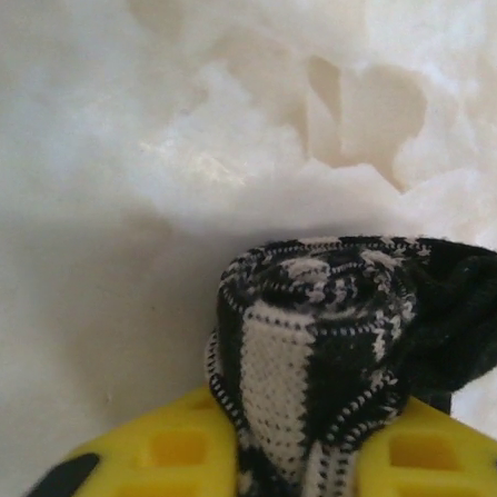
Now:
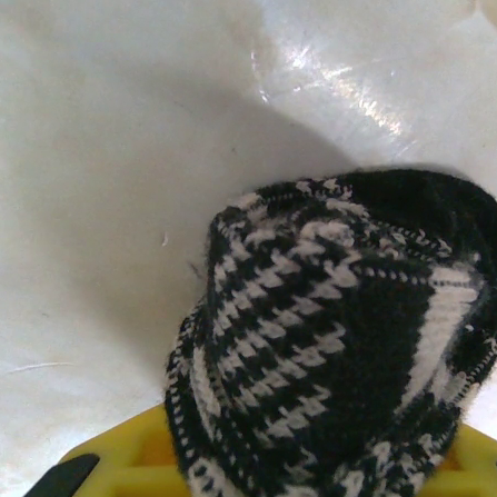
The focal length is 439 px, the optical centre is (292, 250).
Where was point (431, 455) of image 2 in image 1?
on the gripper
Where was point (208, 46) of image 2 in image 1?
[114, 240]
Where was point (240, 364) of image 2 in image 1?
moved
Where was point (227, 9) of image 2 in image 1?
[124, 210]
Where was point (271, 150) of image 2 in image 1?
[183, 298]
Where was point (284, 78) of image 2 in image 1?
[180, 244]
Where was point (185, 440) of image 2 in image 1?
on the gripper
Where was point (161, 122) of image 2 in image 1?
[87, 306]
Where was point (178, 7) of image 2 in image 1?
[85, 220]
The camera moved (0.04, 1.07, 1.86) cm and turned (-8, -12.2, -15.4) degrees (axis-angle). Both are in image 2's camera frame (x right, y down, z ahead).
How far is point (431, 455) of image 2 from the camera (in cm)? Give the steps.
Match in image 1: it moves with the camera, so can't triangulate
Depth by eye ≈ 6.2 cm
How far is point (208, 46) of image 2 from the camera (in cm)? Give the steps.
Match in image 1: (114, 240)
Lens distortion: small
With the camera's turn undone = (114, 240) rotated by (8, 12.2, 15.4) degrees = (229, 148)
Parallax in y = 148 − 46 = 102 px
Pixels from centre = 148 − 250 = -102 px
Depth = (focal length × move down − pixels from centre × move ahead) / parallax = (439 × 1.07 − (-102) × 1.86) / 102 = (469.73 − (-189.72)) / 102 = 659.45 / 102 = 6.5 cm
